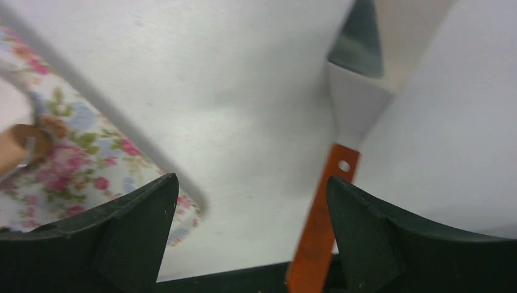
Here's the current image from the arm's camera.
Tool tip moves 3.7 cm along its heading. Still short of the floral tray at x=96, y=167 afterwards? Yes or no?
yes
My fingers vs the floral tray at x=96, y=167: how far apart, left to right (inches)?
From here, 6.0 in left.
